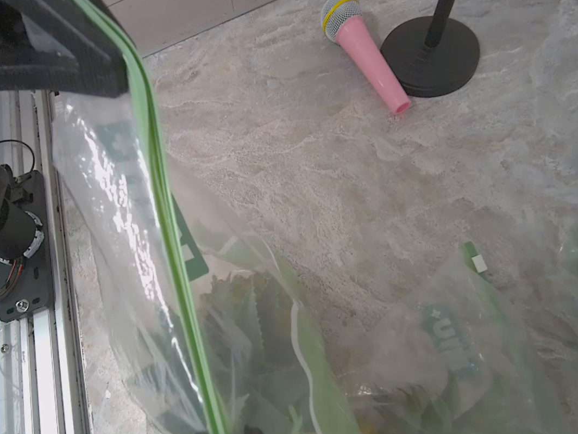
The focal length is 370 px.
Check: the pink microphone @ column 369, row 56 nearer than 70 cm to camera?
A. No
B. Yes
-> B
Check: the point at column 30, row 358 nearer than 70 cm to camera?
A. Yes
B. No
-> A
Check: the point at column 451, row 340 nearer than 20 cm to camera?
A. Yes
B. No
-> B
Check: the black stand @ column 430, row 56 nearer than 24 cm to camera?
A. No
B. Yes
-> A
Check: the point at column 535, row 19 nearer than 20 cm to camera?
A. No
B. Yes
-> A
